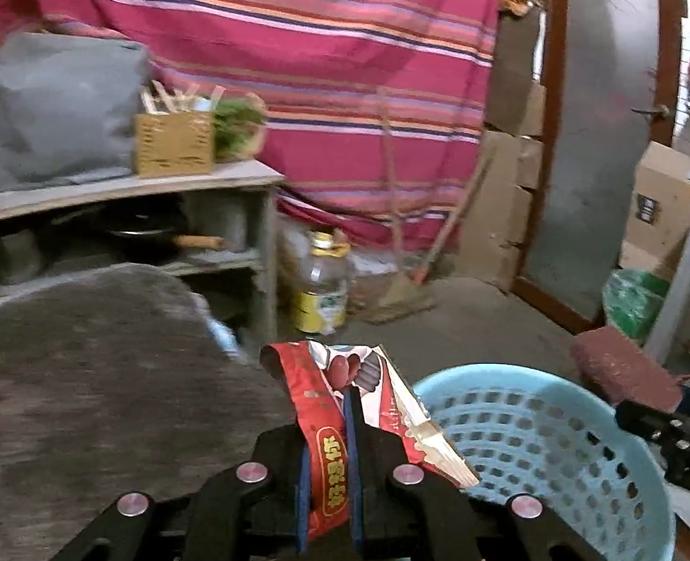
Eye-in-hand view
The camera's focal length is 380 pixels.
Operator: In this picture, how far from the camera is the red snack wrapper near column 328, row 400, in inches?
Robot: 4.2 inches
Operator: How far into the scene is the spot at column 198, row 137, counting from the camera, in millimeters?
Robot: 668 millimeters
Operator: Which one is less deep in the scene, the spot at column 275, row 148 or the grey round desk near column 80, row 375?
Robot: The grey round desk near column 80, row 375
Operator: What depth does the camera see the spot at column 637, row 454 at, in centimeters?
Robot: 22.9 centimeters
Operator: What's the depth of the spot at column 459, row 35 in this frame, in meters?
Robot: 1.202 meters
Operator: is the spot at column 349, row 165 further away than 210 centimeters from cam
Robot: Nope
